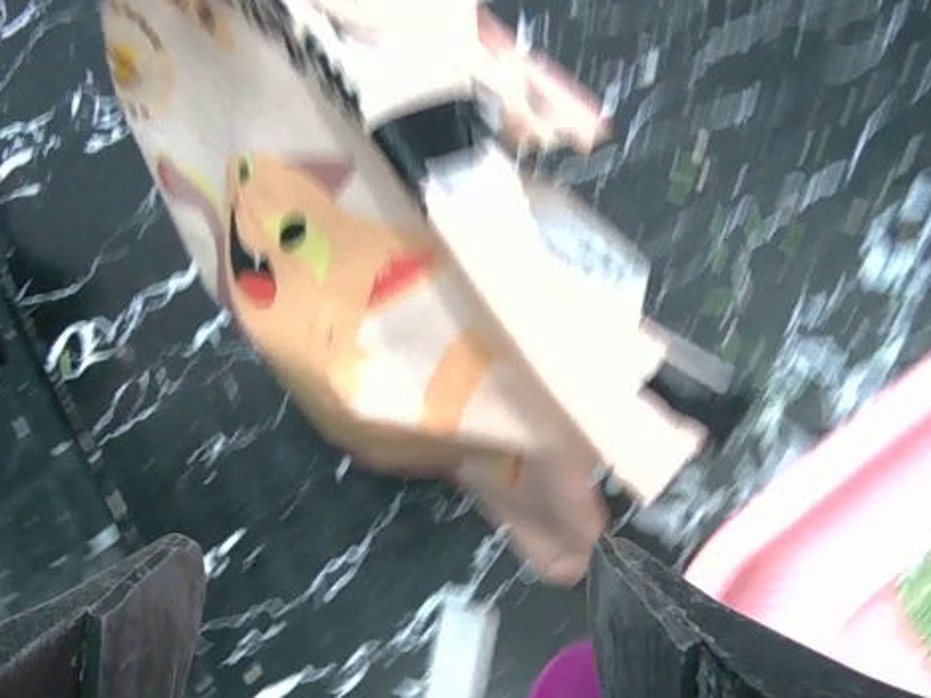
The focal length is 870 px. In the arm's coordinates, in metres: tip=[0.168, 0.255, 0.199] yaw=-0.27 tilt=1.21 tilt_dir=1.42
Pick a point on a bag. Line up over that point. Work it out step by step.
Bag: at (424, 285)
Where the gripper would land: (555, 653)
Gap right in the image ≈ -0.014 m
Gap up in the image ≈ 0.093 m
Image right, in the arm's axes = (cos(yaw), sin(yaw)) = (cos(-0.27), sin(-0.27)) = (0.964, -0.267)
Image up, in the arm's axes = (-sin(yaw), cos(yaw)) = (0.267, 0.964)
Move = gap right × image right + gap up × image up = -0.014 × (0.964, -0.267) + 0.093 × (0.267, 0.964) = (0.011, 0.093) m
Goal = tip + move = (0.168, 0.255) + (0.011, 0.093) = (0.179, 0.348) m
Length of the move = √(0.011² + 0.093²) = 0.094 m
Already lined up (within 0.02 m)? 0.094 ≥ 0.02, so no
